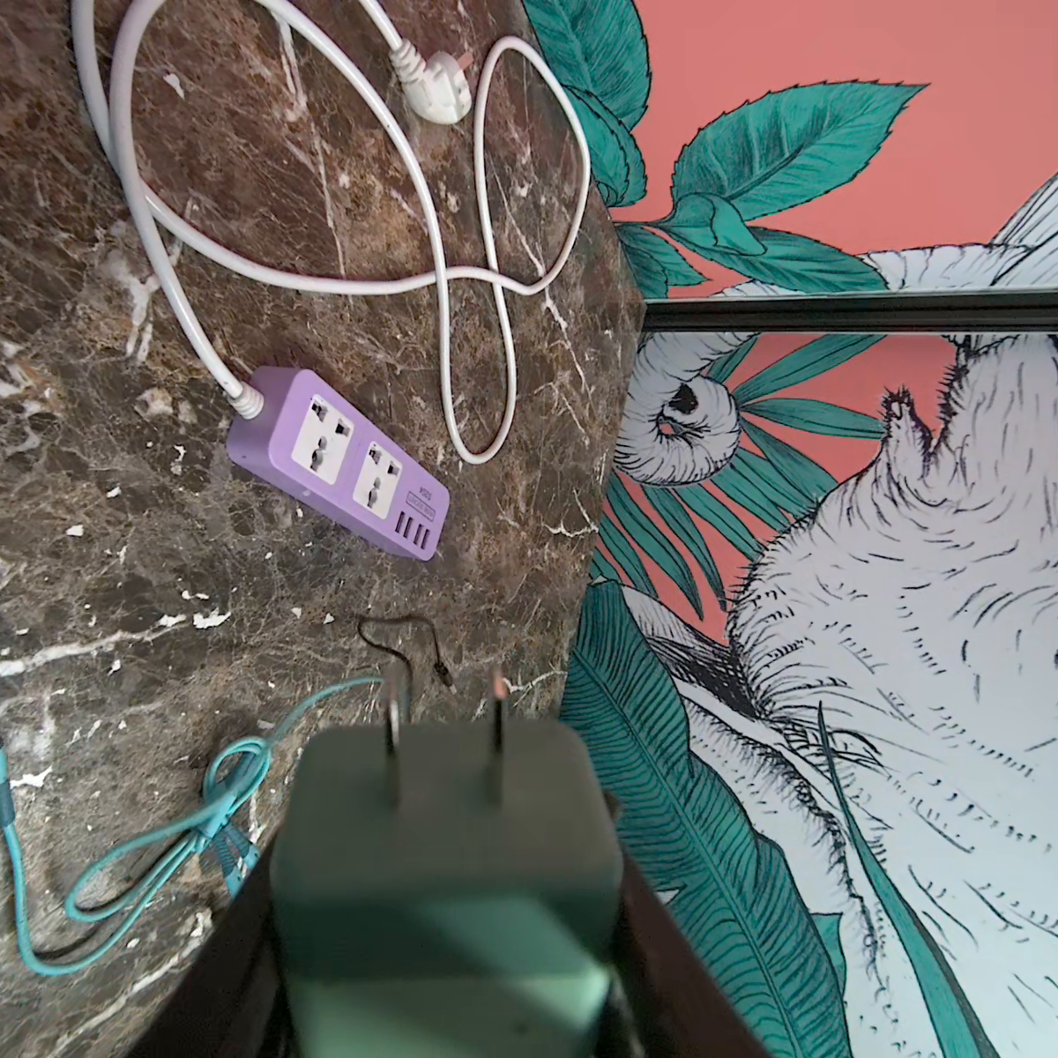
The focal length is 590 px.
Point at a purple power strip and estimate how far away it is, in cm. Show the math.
Location: (337, 461)
Endpoints: (317, 509), (368, 420)
Span in the image = sqrt((368 - 317)**2 + (509 - 420)**2) = 103 px
Physical span ~ 5.3 cm
Distance = focal length * physical span / span in the image = 590 * 5.3 / 103 = 30.4 cm
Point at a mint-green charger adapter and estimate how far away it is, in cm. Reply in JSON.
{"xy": [439, 852], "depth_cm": 6.7}
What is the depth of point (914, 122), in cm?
51.3
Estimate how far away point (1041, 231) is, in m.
0.58
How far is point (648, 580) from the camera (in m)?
0.81
